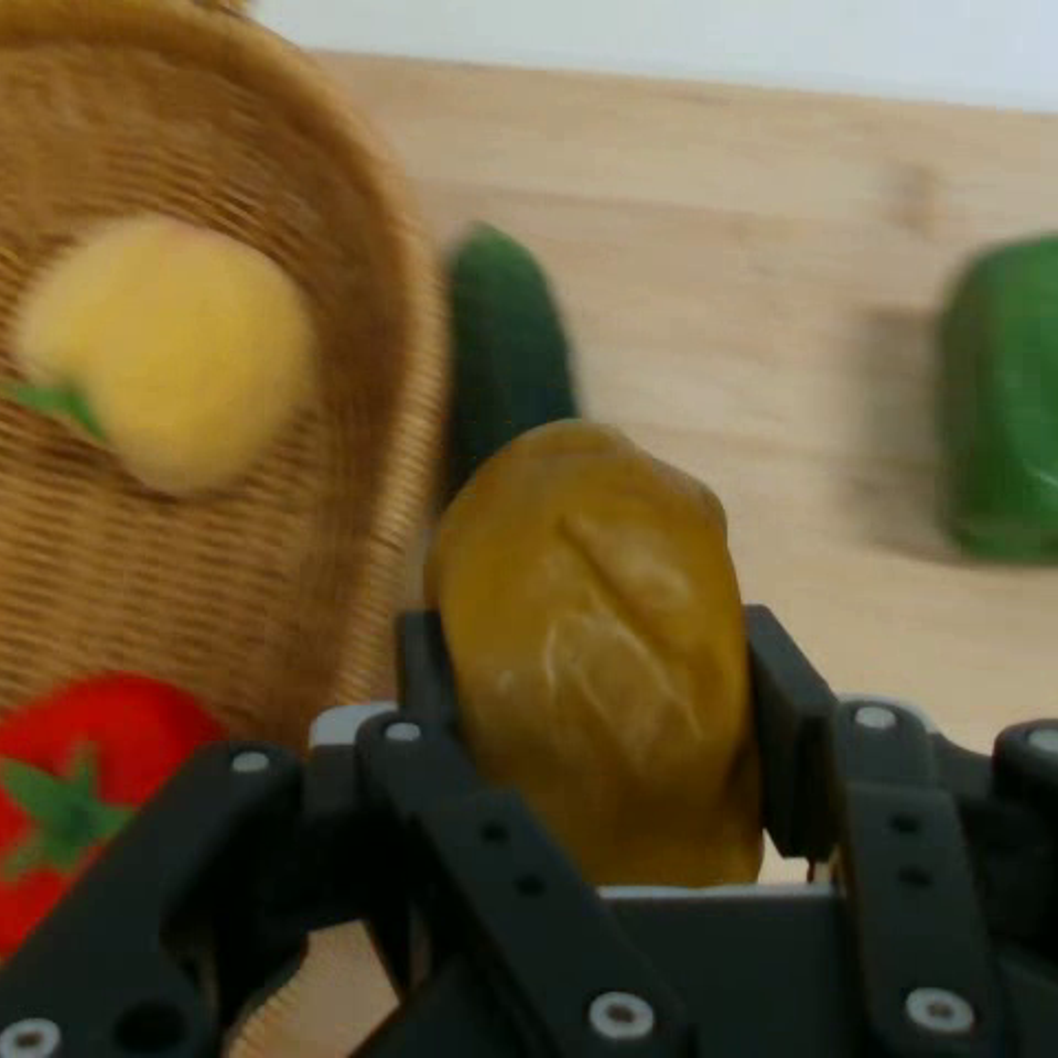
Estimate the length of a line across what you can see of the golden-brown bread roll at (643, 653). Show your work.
Actual size ≈ 3.8 cm
Edge pixels: (454, 681), (746, 639)
Size in pixels = √((746 − 454)² + (681 − 639)²) = 295 px
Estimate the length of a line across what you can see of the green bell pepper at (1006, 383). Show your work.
Actual size ≈ 8.1 cm
Edge pixels: (1006, 245), (1006, 560)
Size in pixels = 560 − 245 = 315 px
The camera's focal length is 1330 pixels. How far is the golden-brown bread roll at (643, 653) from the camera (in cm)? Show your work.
Distance = focal length × actual size ÷ size in pixels = 1330 × 3.8 ÷ 295 = 17.1 cm
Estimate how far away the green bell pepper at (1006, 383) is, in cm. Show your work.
Distance = focal length × actual size ÷ size in pixels = 1330 × 8.1 ÷ 315 = 34.2 cm
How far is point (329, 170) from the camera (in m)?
0.40
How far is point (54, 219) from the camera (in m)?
0.45
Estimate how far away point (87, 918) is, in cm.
11.4
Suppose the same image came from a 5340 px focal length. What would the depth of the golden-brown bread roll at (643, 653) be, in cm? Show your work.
Distance = focal length × actual size ÷ size in pixels = 5340 × 3.8 ÷ 295 = 68.8 cm
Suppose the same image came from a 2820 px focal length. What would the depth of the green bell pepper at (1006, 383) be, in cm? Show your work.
Distance = focal length × actual size ÷ size in pixels = 2820 × 8.1 ÷ 315 = 72.5 cm
